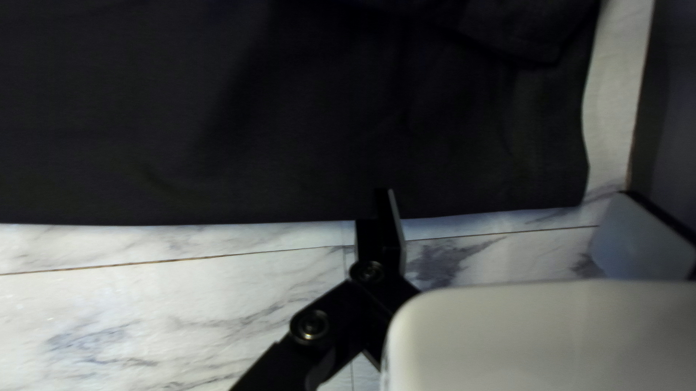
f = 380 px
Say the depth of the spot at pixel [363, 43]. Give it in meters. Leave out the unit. 0.18
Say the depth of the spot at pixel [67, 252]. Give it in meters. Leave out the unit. 0.21
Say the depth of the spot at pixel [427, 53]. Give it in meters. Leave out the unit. 0.18
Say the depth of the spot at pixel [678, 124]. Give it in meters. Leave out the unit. 0.20
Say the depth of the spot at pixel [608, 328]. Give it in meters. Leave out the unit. 0.07
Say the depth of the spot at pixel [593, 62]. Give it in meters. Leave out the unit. 0.19
